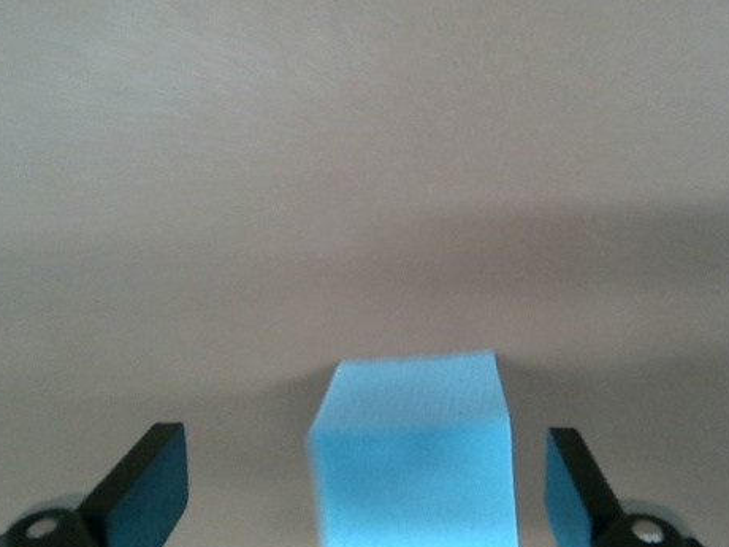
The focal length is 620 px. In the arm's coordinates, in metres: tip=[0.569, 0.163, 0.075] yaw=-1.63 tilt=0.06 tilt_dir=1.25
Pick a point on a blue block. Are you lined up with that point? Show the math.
Blue block: at (412, 470)
Going straight down, the gripper lands at: (377, 420)
Gap right in the image ≈ 0.011 m
Gap up in the image ≈ -0.011 m
Image right, in the arm's axes = (cos(yaw), sin(yaw)) = (cos(-1.63), sin(-1.63)) = (-0.059, -0.998)
Image up, in the arm's axes = (-sin(yaw), cos(yaw)) = (0.998, -0.059)
Move = gap right × image right + gap up × image up = 0.011 × (-0.059, -0.998) + (-0.011) × (0.998, -0.059) = (-0.012, -0.010) m
Target = tip + move = (0.569, 0.163) + (-0.012, -0.010) = (0.557, 0.153) m
Length of the move = √((-0.012)² + (-0.010)²) = 0.016 m
Lined up (within 0.02 m)? 0.016 < 0.02, so yes
